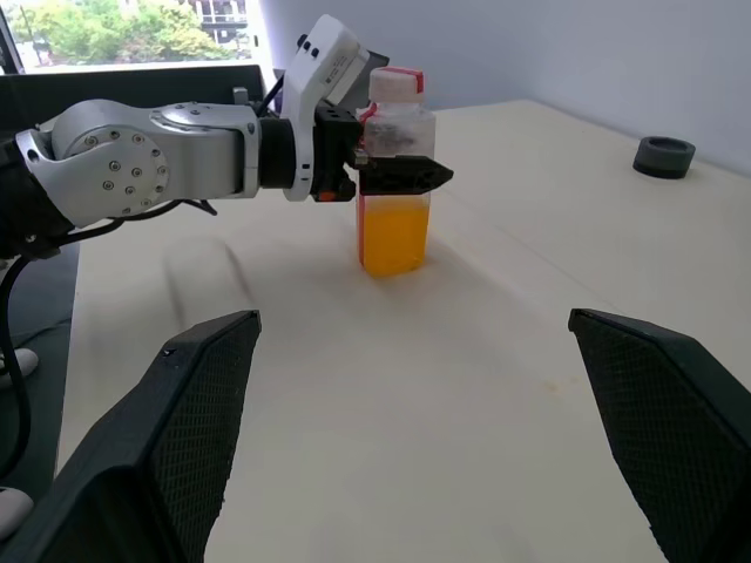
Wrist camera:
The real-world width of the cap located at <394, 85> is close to 24 mm.
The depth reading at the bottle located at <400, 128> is 326 mm.
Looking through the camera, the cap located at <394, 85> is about 319 mm away.
